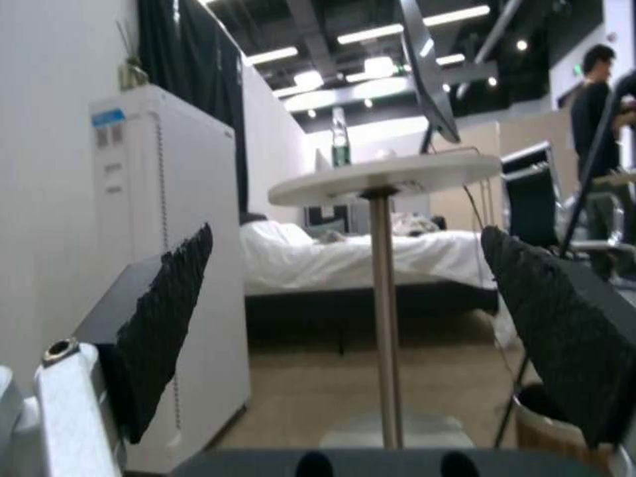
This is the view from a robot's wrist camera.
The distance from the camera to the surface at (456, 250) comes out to two hundred eighteen centimetres.
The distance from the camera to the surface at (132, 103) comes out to one hundred fourteen centimetres.
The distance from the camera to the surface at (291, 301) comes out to two hundred fifty-five centimetres.
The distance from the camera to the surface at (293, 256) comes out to two hundred forty-six centimetres.
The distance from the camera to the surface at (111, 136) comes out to one hundred sixteen centimetres.
